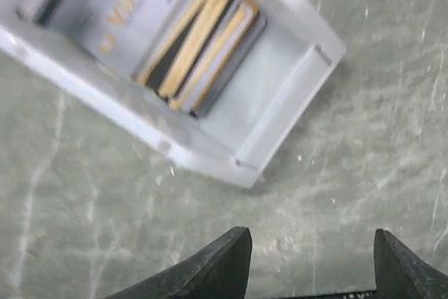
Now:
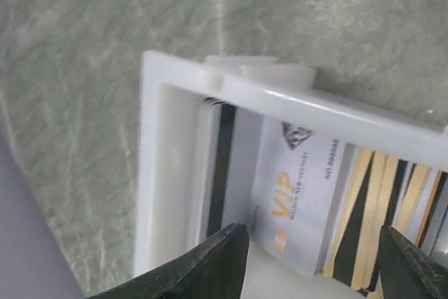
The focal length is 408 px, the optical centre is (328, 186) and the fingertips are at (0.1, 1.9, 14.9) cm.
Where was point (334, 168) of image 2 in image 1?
out of view
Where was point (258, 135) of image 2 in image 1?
out of view
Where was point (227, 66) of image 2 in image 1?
out of view
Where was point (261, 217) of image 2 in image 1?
[93, 21]
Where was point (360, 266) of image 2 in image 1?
[171, 78]
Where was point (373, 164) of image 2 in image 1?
[208, 1]
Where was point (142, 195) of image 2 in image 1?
out of view
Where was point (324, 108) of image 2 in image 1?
out of view
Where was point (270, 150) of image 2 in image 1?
out of view
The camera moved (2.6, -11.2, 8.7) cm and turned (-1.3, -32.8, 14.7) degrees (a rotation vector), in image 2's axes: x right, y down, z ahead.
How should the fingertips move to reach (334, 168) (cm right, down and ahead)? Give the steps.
In image 1: out of view, so can't triangulate
Depth ≈ 19.7 cm
Right of the camera = (x − centre x) × depth ÷ focal length = (334 − 328) × 19.7 ÷ 408 = 0.3 cm
Down from the camera = (y − centre y) × depth ÷ focal length = (168 − 186) × 19.7 ÷ 408 = -0.9 cm
From the fingertips = (right, down, depth) − fingertips = (0.3, -0.9, 19.7) − (0.1, 1.9, 14.9) = (0.2, -2.8, 4.8) cm
If I closed now, would that point be between the fingertips? no
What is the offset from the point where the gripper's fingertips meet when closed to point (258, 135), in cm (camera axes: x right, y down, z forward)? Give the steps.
In image 1: out of view, so can't triangulate
Depth ≈ 21.3 cm
Right of the camera = (x − centre x) × depth ÷ focal length = (258 − 328) × 21.3 ÷ 408 = -3.7 cm
Down from the camera = (y − centre y) × depth ÷ focal length = (135 − 186) × 21.3 ÷ 408 = -2.7 cm
From the fingertips = (right, down, depth) − fingertips = (-3.7, -2.7, 21.3) − (0.1, 1.9, 14.9) = (-3.8, -4.6, 6.4) cm
If I closed now, would that point be between the fingertips? no
